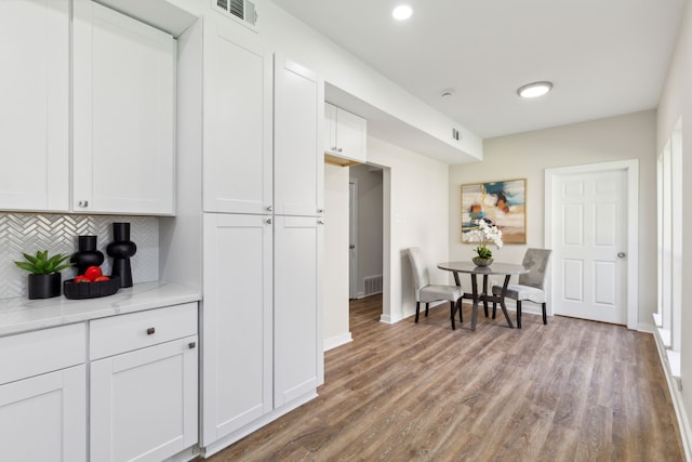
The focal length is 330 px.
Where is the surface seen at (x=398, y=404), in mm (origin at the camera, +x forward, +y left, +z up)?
(2320, -364, -1199)

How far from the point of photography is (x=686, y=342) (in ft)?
6.68

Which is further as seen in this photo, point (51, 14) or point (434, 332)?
point (434, 332)

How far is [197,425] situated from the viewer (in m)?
1.74

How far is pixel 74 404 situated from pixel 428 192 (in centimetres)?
463

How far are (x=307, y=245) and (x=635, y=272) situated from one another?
13.8 feet

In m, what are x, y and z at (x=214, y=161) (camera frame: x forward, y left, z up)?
(1.79, 0.70, 0.37)

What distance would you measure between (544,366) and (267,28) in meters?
3.47

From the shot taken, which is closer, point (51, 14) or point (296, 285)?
point (51, 14)

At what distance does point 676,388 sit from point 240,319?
295 centimetres

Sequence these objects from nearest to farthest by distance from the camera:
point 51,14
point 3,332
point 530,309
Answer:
point 3,332, point 51,14, point 530,309

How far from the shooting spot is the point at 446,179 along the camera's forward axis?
5.57 meters

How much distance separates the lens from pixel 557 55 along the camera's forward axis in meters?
2.81

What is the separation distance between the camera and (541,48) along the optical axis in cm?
269

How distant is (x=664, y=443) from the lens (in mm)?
1896

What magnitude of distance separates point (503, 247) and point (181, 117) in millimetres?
4689

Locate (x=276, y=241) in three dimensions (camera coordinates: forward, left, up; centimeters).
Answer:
(208, 43, -7)

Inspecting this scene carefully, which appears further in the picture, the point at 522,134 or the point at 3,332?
the point at 522,134

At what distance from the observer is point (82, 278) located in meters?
1.64

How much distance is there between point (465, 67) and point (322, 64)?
4.45 feet

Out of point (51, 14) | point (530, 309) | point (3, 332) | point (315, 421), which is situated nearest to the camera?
point (3, 332)

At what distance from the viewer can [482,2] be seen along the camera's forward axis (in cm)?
218

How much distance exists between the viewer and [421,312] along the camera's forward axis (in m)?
4.85
